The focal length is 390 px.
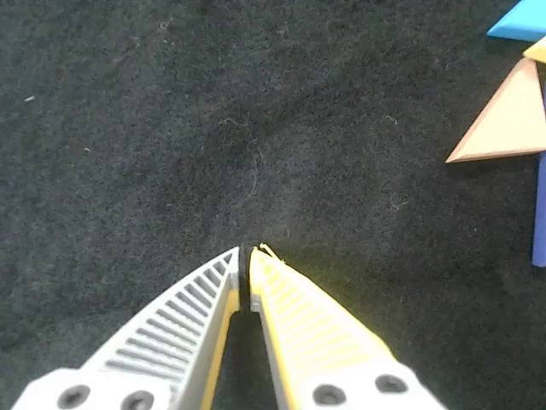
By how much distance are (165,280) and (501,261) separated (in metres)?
0.112

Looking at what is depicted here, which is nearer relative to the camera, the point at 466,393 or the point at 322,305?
the point at 322,305

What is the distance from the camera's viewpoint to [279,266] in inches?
4.48

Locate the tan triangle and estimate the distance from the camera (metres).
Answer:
[511, 120], 0.130 metres

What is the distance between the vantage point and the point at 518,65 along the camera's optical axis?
0.134 metres

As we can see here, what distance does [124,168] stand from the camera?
0.430 ft

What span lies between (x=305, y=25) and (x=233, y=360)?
0.118 metres

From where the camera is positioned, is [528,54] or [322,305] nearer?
[322,305]

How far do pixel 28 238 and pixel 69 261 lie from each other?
0.016m

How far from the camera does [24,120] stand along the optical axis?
0.440 ft

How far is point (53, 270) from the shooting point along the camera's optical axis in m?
0.129

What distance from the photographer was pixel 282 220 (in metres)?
0.130

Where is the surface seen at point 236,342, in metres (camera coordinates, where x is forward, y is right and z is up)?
(0.127, -0.009, -0.047)

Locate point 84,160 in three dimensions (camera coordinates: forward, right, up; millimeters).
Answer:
(131, -61, 13)

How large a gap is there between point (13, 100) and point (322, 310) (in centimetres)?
12.5

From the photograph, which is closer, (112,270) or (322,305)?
(322,305)

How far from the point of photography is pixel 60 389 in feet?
0.225

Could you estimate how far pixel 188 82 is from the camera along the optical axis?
134mm
